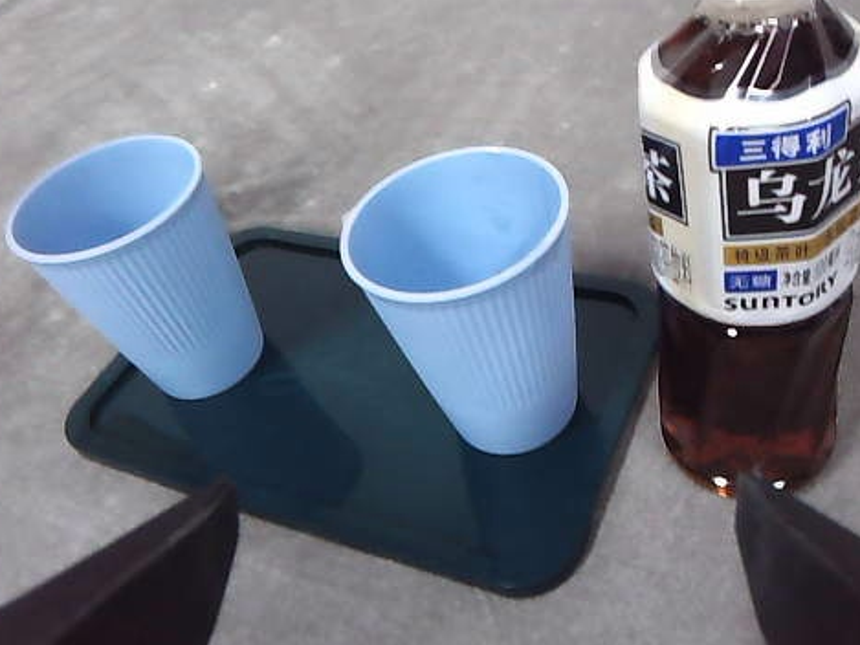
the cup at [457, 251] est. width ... 0.07 meters.
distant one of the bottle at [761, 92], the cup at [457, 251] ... The cup.
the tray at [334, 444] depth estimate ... 0.37 meters.
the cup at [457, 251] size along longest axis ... 0.12 meters.
